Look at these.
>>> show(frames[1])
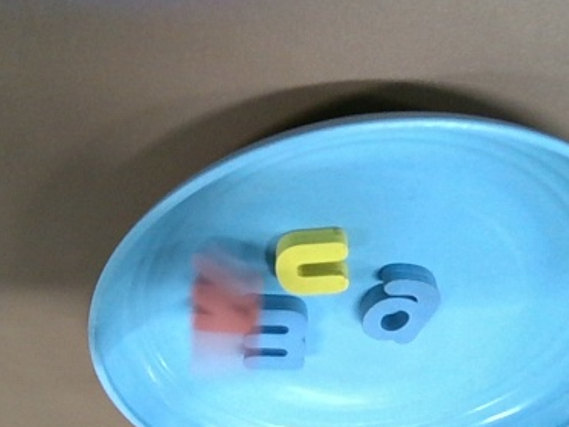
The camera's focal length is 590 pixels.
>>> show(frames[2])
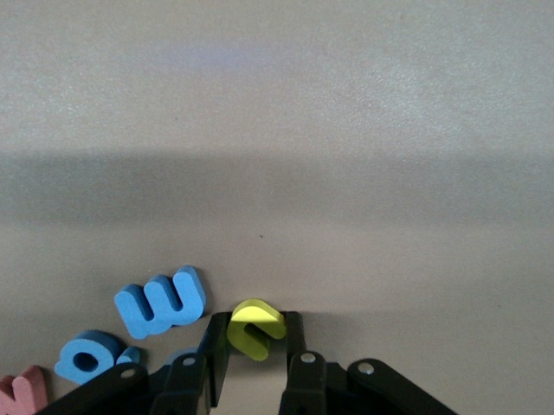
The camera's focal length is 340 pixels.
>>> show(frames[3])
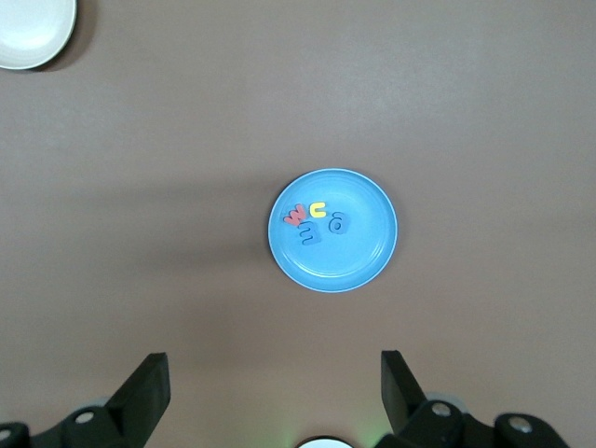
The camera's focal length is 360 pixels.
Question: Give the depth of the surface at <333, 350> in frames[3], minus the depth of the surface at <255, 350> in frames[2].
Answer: 0.481 m.

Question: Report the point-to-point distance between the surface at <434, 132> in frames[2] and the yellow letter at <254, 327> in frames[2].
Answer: 0.118 m.

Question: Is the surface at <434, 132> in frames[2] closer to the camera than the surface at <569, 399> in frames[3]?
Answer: Yes.

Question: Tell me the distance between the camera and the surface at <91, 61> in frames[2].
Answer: 0.133 m.

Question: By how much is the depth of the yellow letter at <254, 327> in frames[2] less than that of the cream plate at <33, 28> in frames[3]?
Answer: 0.352 m.

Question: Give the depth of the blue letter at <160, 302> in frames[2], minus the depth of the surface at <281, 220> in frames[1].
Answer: -0.041 m.

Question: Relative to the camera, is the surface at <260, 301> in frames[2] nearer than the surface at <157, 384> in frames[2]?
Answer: No.

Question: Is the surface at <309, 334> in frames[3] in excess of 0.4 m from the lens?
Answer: Yes.

